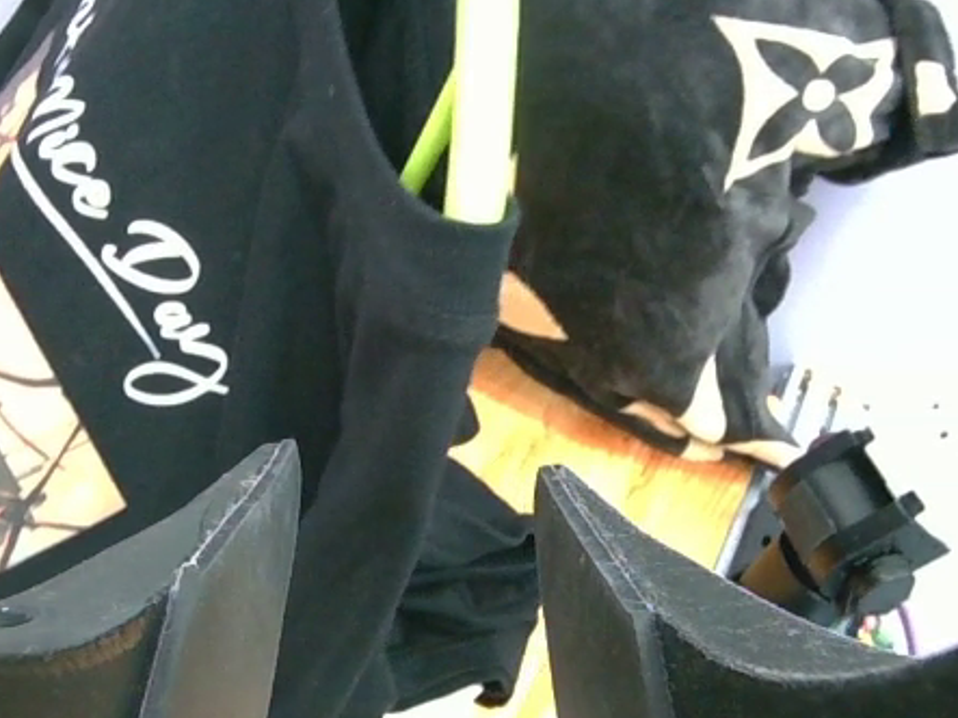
How far from the tips of my gripper is the t-shirt at column 161, row 264, in inches?
5.6 inches
